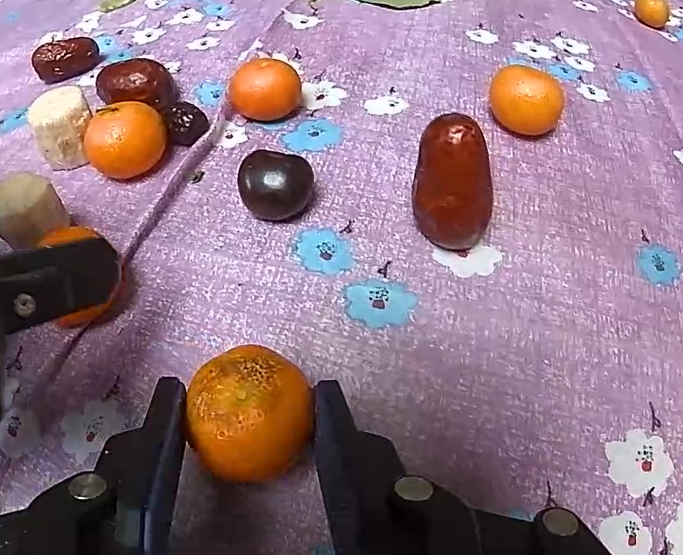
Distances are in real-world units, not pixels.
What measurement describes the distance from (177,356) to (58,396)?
4.2 cm

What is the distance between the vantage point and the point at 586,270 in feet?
0.569

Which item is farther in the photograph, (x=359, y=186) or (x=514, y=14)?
(x=514, y=14)

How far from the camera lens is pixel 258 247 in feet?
0.582

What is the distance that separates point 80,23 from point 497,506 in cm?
39.8

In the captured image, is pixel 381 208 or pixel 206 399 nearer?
pixel 206 399

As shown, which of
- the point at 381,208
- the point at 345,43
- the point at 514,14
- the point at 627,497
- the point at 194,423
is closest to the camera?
the point at 194,423

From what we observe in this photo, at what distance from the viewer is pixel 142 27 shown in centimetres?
29.6

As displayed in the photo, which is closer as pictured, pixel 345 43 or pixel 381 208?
pixel 381 208

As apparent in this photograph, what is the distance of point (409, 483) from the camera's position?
8.0cm

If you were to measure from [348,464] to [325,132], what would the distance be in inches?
6.49

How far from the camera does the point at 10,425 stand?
0.425 feet

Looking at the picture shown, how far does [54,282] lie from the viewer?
0.325ft

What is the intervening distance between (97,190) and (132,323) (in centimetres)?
7.7

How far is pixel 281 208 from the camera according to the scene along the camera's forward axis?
17.6cm

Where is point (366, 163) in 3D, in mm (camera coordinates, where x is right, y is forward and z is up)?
(11, 206, 48)

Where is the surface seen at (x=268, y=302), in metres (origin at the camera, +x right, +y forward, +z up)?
(-0.024, 0.163, -0.008)

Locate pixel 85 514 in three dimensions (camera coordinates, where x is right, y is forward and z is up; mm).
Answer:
(-38, 63, -37)

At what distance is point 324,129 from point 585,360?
0.146 meters

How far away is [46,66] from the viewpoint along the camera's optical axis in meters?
0.249

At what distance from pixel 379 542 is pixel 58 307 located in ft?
0.280

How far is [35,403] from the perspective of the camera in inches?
5.31

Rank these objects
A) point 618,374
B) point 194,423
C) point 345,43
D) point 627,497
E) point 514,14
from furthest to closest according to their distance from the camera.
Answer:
point 514,14
point 345,43
point 618,374
point 627,497
point 194,423
